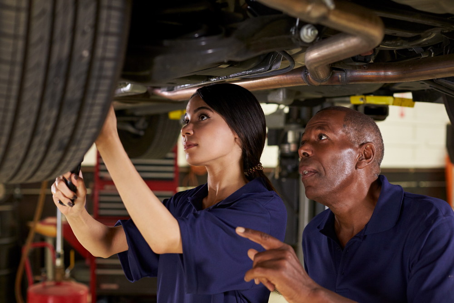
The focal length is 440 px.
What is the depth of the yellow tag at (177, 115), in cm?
233.6
